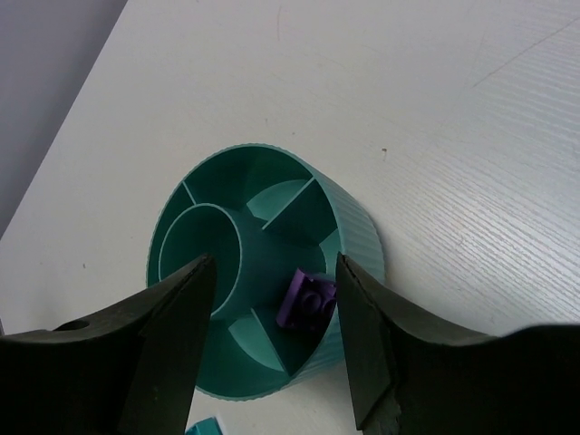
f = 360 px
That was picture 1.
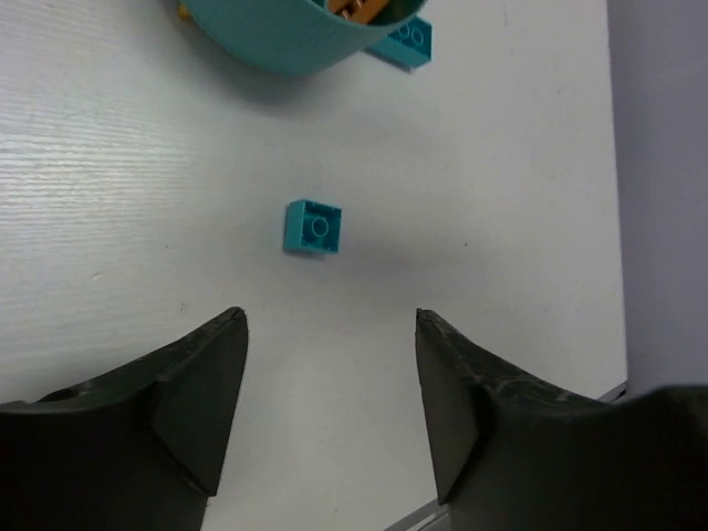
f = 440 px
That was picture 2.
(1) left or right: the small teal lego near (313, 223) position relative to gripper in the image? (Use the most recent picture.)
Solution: Left.
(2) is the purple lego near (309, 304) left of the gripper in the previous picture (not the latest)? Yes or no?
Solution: No.
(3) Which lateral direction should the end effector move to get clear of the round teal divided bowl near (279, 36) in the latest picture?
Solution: Right.
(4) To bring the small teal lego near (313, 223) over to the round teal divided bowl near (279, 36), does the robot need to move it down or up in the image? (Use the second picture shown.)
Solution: Up.
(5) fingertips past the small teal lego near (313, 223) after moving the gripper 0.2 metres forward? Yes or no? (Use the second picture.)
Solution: Yes.
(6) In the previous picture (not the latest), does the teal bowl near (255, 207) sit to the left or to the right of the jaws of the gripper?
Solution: Left.
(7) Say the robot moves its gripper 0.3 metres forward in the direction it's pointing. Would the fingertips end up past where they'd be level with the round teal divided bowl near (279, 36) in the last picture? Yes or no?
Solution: Yes.
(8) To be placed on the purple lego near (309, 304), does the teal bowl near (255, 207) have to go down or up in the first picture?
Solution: Down.
